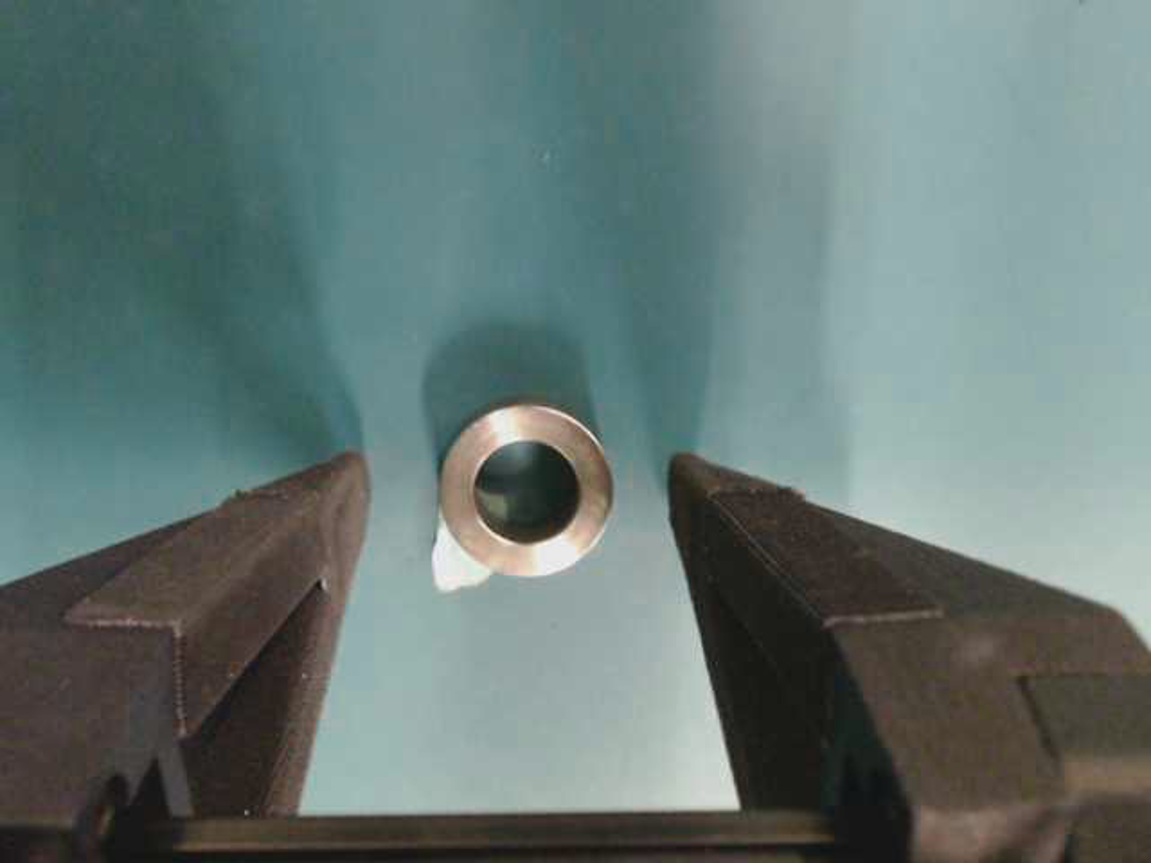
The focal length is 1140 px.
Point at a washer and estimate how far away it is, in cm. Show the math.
Position in the image: (527, 491)
Edge pixels: (526, 401), (526, 576)
Span in the image = 576 - 401 = 175 px
Physical span ~ 2.4 cm
Distance from the camera = focal length * physical span / span in the image = 1140 * 2.4 / 175 = 15.6 cm
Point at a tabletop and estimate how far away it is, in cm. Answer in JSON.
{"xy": [937, 270], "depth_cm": 15.9}
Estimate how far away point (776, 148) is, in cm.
15.6
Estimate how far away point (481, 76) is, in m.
0.152
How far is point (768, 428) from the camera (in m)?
0.162
